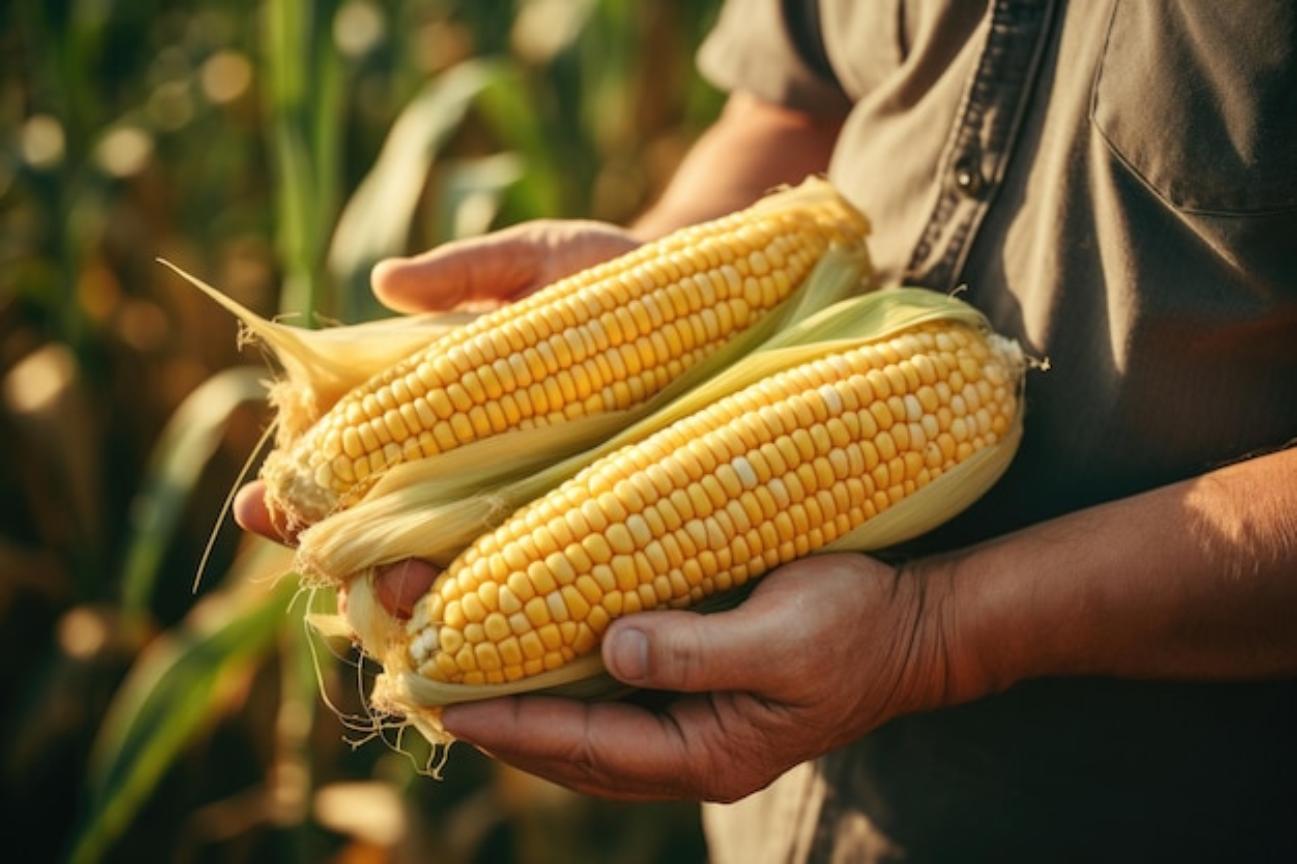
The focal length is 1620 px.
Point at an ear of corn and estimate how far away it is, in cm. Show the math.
Pixel: (630, 448)
Edge pixels: (301, 541), (1010, 342)
Span in pixels = √((1010 - 301)² + (541 - 342)²) = 736 px
Real span ≈ 21.0 cm
Distance from the camera = focal length × real span / span in pixels = 1620 × 21.0 / 736 = 46.2 cm
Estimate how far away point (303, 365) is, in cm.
48.9
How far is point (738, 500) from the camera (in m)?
0.449
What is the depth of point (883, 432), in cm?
45.8
